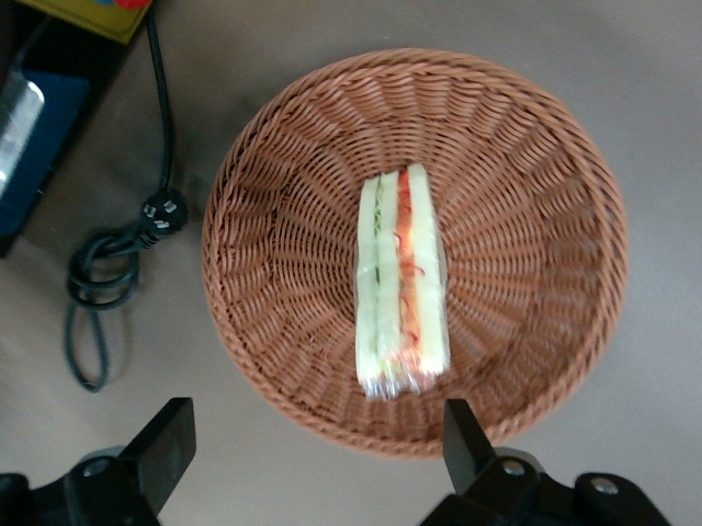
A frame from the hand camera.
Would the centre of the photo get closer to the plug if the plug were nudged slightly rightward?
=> yes
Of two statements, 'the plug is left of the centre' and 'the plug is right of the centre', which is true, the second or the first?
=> the first
